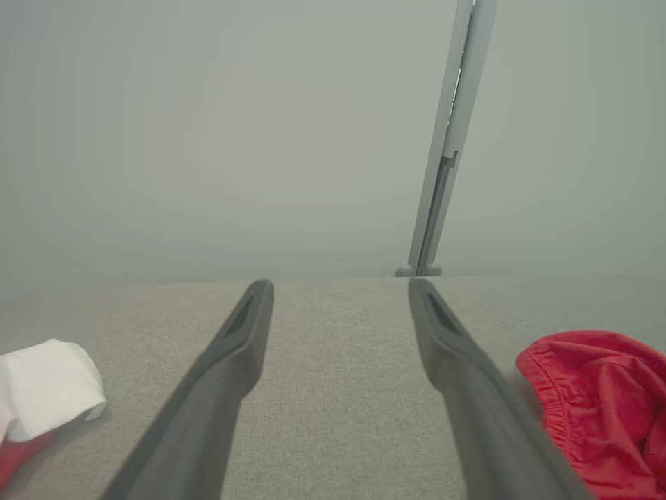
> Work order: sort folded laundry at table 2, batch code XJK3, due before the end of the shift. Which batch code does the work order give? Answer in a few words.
Batch code XJK3
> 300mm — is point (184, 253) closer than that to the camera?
nope
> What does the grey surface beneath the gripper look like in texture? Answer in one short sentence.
It has a fine, slightly speckled texture like woven fabric.
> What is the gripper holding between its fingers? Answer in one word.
Nothing
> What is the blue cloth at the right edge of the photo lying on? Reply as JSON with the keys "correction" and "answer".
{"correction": "The cloth at the right edge is red, not blue.", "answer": "a grey surface"}
